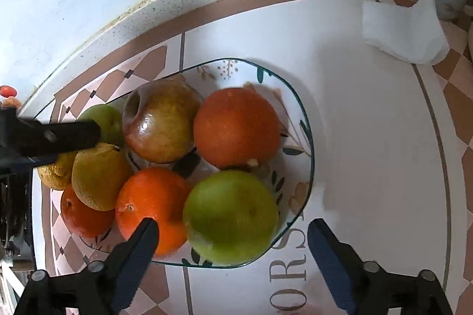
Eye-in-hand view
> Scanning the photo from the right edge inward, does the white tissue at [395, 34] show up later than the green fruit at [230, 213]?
no
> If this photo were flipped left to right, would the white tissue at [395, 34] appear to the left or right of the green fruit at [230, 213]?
left
